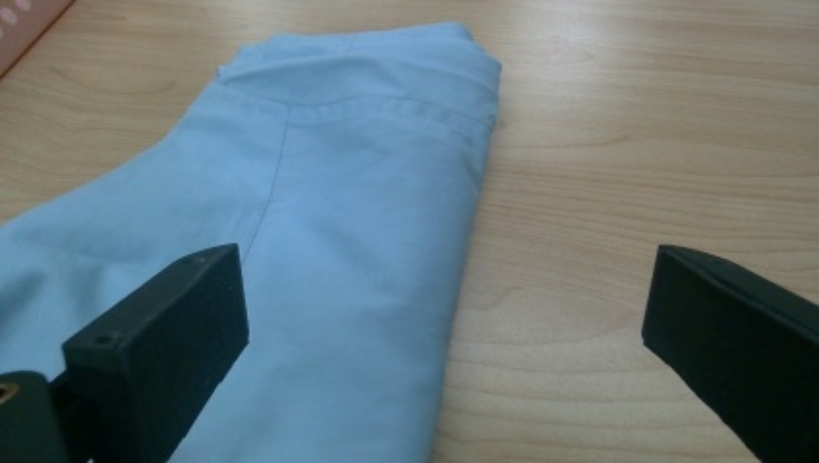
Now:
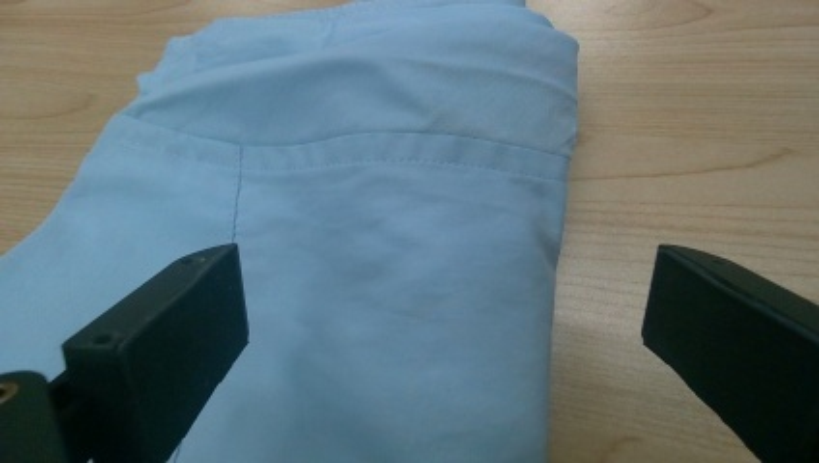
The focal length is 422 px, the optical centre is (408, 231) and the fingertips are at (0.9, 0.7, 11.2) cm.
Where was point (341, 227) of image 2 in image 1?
[348, 149]
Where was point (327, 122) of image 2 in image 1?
[344, 91]
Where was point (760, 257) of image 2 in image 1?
[602, 193]
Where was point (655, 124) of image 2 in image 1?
[550, 119]
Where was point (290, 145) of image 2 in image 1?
[320, 106]
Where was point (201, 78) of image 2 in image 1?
[267, 64]
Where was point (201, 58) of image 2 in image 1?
[266, 55]
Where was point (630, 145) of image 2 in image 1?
[533, 129]
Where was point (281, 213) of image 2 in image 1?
[311, 145]
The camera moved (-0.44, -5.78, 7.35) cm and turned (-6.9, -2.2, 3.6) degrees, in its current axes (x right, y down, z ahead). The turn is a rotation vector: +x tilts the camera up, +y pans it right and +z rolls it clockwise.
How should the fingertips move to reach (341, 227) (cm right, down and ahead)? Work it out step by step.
Same point in image 1: (348, 149)
Lens distortion: small
With the camera's turn undone = (348, 149) rotated by (6.9, 2.2, -3.6) degrees = (356, 99)
Shift in y = 99 - 227 = -128 px
Pixels from centre = 99 - 231 = -132 px
Depth = (focal length · move down - pixels from centre · move ahead) / shift = (422 · (-5.78) - (-132) · 7.35) / (-128) = (-2439.16 - (-970.2)) / (-128) = -1468.96 / (-128) = 11.5 cm
Right of the camera = (x - centre x) · depth / focal length = (341 - 408) · 11.5 / 422 = -1.8 cm
Down from the camera = (y - centre y) · depth / focal length = (227 - 231) · 11.5 / 422 = -0.1 cm
From the fingertips = (right, down, depth) - fingertips = (-1.8, -0.1, 11.5) - (0.9, 0.7, 11.2) = (-2.7, -0.8, 0.3) cm
Between the fingers? maybe
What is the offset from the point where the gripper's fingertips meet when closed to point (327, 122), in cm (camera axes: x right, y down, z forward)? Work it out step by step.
Same point in image 1: (344, 91)
Lens distortion: small
With the camera's turn undone = (344, 91) rotated by (6.9, 2.2, -3.6) degrees = (347, 37)
Shift in y = 37 - 122 = -85 px
Pixels from centre = 37 - 231 = -194 px
Depth = (focal length · move down - pixels from centre · move ahead) / shift = (422 · (-5.78) - (-194) · 7.35) / (-85) = (-2439.16 - (-1425.9)) / (-85) = -1013.26 / (-85) = 11.9 cm
Right of the camera = (x - centre x) · depth / focal length = (327 - 408) · 11.9 / 422 = -2.3 cm
Down from the camera = (y - centre y) · depth / focal length = (122 - 231) · 11.9 / 422 = -3.1 cm
From the fingertips = (right, down, depth) - fingertips = (-2.3, -3.1, 11.9) - (0.9, 0.7, 11.2) = (-3.2, -3.8, 0.7) cm
Between the fingers? no
